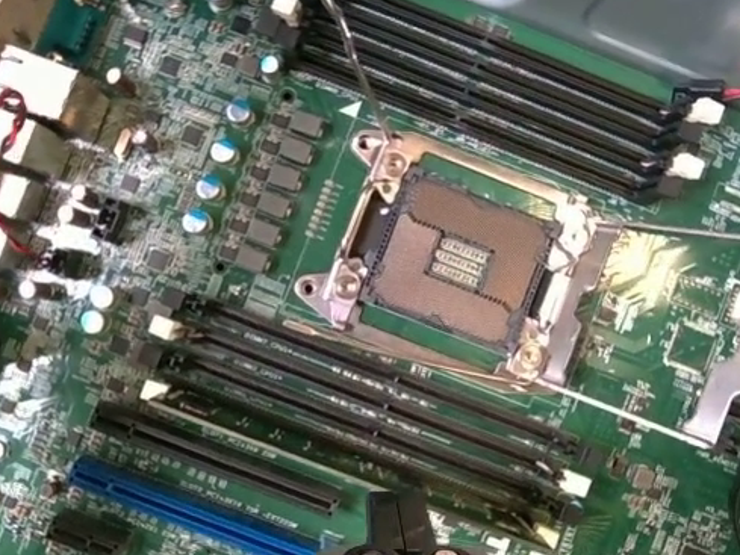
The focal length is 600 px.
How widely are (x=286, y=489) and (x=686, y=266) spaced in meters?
0.17

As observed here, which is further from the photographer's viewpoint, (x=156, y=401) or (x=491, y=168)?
(x=491, y=168)

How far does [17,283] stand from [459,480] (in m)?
0.17

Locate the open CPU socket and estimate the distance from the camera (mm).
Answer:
(451,244), 217 mm

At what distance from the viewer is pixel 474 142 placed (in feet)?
0.72

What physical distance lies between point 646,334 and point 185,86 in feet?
0.63

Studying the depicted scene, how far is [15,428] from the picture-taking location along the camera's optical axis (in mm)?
207

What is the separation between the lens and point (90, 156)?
0.21 meters

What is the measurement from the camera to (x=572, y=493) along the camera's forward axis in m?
0.20

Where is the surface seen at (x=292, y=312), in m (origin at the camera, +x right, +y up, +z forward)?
(-0.028, -0.013, 0.214)

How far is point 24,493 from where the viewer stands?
0.21 m

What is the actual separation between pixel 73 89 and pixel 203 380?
10.4 centimetres

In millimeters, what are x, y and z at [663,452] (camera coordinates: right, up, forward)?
(108, -65, 219)

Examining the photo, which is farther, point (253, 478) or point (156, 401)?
point (253, 478)

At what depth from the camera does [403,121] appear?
219 mm

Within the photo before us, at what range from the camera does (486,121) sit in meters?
0.22

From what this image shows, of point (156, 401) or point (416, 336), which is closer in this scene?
point (156, 401)

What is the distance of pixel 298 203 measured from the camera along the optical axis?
0.706 feet
